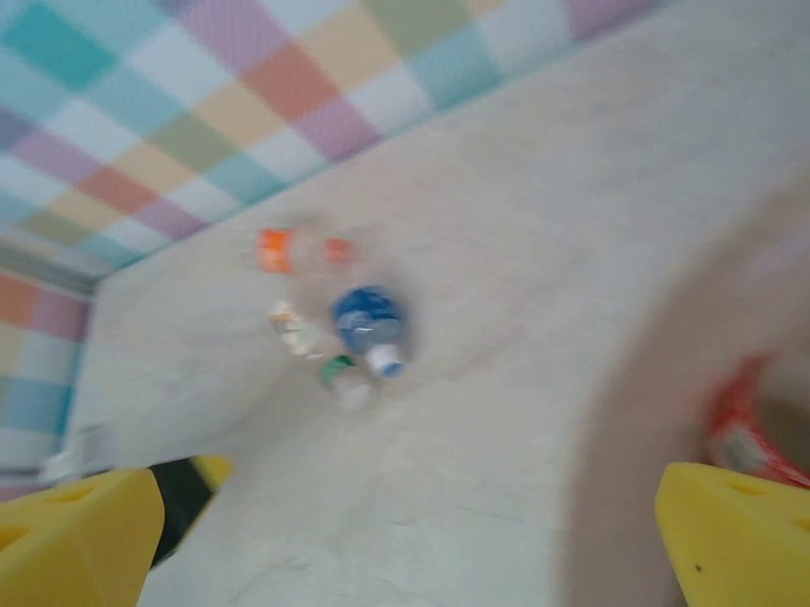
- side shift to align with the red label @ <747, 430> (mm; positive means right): 150
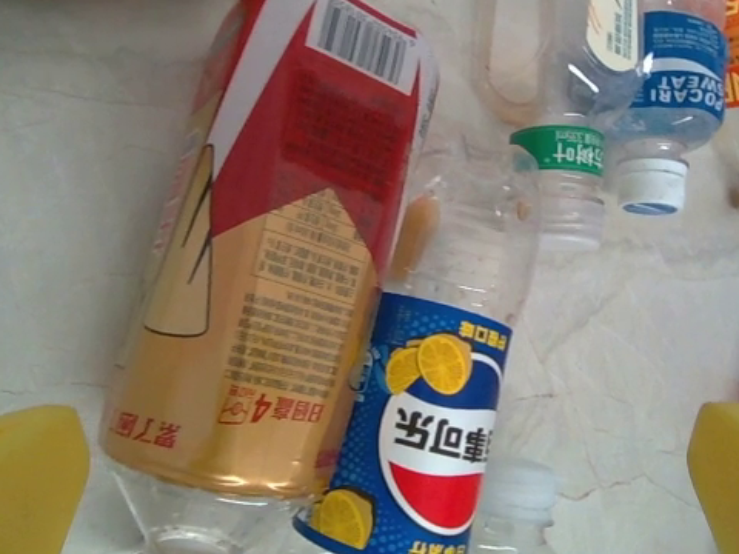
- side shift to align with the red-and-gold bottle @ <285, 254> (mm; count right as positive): -25
